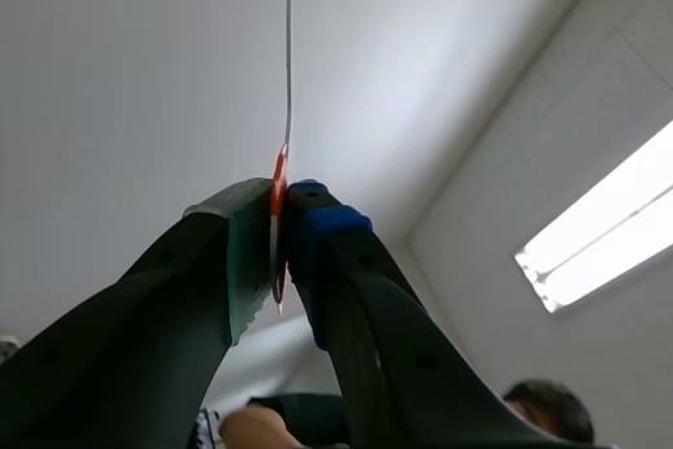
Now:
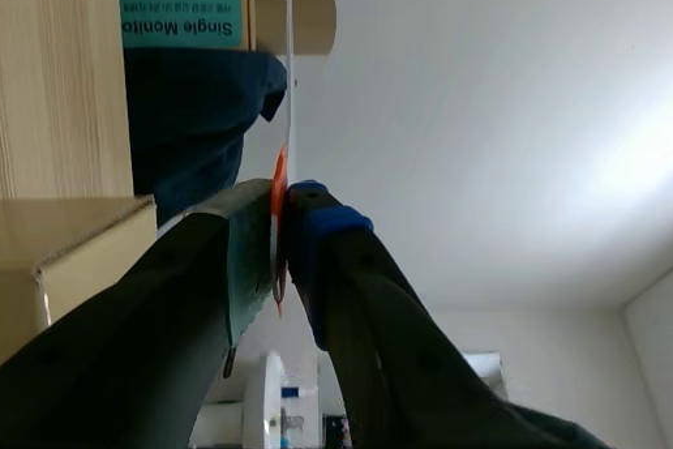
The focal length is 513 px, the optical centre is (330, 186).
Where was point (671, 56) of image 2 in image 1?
[380, 17]
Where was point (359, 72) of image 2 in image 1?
[75, 74]
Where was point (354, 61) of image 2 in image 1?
[64, 64]
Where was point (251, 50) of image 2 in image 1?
out of view
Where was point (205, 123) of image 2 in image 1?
out of view
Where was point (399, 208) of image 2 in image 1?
[172, 204]
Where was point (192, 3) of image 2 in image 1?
out of view
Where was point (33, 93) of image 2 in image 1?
out of view
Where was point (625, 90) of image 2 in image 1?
[351, 52]
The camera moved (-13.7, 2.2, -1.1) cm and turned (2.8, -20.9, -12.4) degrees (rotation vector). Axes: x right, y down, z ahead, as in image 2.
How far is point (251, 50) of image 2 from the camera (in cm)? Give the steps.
Match in image 1: out of view, so can't triangulate
Depth ≈ 55.0 cm
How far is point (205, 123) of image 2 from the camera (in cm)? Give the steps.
Match in image 1: out of view, so can't triangulate
Depth ≈ 54.1 cm
